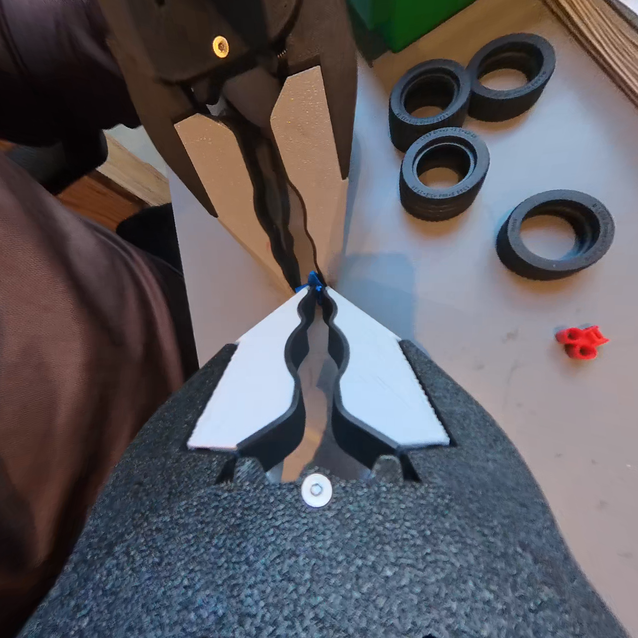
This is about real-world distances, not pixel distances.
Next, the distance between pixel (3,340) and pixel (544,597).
approximately 26.0 cm

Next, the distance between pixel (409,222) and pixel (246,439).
approximately 15.0 cm

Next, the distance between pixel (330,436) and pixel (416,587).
approximately 11.7 cm

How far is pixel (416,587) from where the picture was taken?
approximately 4.0 cm

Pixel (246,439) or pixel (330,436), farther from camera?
pixel (330,436)

